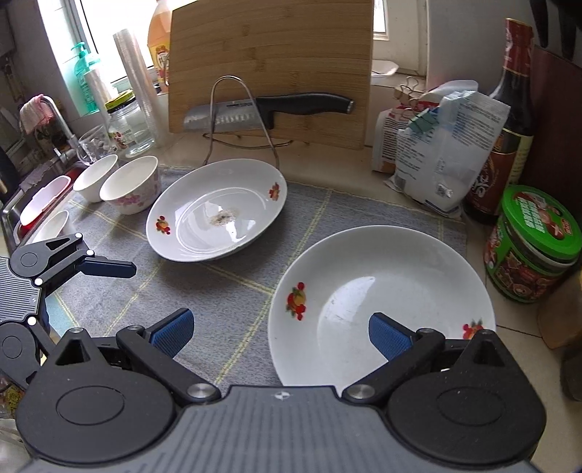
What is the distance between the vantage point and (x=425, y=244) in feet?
0.695

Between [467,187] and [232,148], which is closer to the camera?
[467,187]

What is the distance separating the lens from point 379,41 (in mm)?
333

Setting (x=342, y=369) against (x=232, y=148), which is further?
(x=232, y=148)

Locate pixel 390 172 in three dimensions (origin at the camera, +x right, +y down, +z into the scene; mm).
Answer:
(146, -99, 335)

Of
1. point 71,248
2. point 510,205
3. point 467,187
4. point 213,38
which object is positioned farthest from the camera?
point 213,38

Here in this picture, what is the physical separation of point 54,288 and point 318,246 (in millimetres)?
236

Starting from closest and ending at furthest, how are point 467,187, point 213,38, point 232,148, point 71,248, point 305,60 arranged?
point 71,248
point 467,187
point 305,60
point 213,38
point 232,148

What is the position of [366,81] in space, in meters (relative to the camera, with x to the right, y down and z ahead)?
(0.097, -0.189, 0.258)

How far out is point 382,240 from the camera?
0.231 metres

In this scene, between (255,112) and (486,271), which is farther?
(255,112)

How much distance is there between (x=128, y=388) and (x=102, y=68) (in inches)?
28.68

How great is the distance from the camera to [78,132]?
31.64 inches

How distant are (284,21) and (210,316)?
36.4 centimetres

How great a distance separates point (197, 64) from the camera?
34.9cm

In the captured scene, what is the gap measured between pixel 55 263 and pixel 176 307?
0.434 ft

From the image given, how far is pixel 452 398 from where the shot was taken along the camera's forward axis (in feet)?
0.148

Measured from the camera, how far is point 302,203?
327mm

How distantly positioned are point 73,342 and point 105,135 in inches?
25.49

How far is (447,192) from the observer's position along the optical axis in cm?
24.8

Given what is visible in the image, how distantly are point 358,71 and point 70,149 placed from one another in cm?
84.9

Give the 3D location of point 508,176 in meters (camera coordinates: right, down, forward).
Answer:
(0.236, -0.073, 0.202)

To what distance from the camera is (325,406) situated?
49 mm
